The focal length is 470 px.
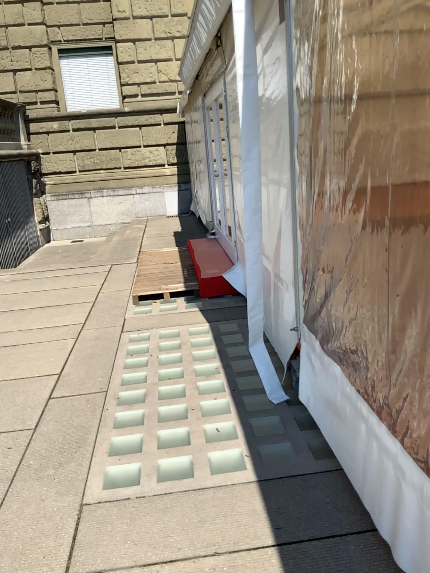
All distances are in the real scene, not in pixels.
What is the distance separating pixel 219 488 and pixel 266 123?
7.12 ft

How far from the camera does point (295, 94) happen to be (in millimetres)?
2578

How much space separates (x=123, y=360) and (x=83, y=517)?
66.7 inches

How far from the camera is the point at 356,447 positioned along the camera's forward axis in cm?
191

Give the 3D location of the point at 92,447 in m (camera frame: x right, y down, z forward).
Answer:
(-0.68, 0.94, 2.65)

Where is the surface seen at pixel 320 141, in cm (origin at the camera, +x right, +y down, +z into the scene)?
(57, -74, 253)

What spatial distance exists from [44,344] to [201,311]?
4.98ft

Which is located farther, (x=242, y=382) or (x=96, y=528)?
(x=242, y=382)

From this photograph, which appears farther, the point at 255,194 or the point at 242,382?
the point at 242,382

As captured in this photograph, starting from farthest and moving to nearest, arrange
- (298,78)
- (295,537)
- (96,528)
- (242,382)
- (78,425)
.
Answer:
(242,382) → (78,425) → (298,78) → (96,528) → (295,537)

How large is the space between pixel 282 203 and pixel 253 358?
102 centimetres

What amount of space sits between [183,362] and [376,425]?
2.05 m

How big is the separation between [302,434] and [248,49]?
218 cm

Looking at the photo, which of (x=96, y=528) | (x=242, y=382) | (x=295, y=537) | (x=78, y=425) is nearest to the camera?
(x=295, y=537)

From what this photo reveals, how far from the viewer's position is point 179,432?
8.99 feet

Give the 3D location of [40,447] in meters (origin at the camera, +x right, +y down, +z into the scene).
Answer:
(-0.99, 0.95, 2.69)

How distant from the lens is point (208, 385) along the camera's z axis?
325cm

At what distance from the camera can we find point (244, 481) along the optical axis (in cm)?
229

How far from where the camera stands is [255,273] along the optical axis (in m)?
2.98

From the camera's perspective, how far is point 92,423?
2893mm

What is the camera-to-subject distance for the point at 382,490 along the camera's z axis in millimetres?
1699

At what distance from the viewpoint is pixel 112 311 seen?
196 inches
